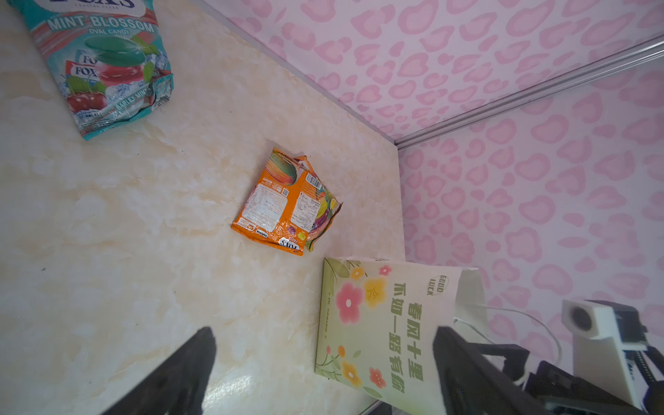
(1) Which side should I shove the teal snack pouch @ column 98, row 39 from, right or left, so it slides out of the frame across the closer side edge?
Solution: right
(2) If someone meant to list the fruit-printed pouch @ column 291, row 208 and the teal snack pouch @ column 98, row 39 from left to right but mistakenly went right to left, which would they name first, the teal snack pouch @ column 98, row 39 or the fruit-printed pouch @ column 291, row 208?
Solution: the fruit-printed pouch
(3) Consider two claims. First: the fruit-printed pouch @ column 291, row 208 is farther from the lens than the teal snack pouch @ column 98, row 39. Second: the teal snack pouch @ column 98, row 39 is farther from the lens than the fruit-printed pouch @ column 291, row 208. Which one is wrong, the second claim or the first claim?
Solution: the second claim
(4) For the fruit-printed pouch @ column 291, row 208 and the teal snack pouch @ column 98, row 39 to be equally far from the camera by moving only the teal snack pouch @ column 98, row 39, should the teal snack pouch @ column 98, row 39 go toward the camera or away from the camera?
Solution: away from the camera
